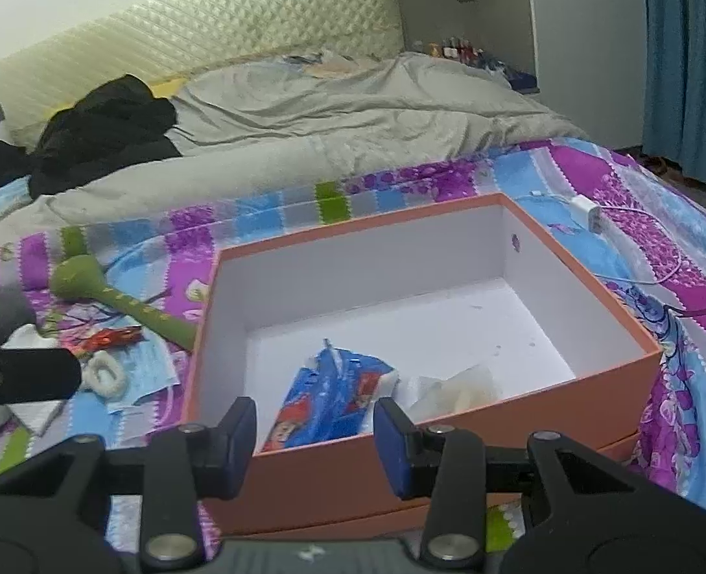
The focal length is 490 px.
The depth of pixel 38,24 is 61.6 in.
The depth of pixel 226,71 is 46.8 in.
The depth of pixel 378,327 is 21.7 in.
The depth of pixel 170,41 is 68.4 in.
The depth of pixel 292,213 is 29.9 in.
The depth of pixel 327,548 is 2.4 in.
